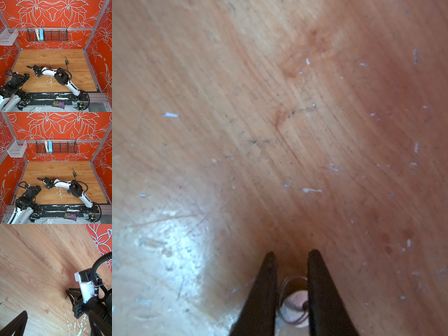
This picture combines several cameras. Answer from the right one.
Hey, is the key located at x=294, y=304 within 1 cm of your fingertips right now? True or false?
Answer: False.
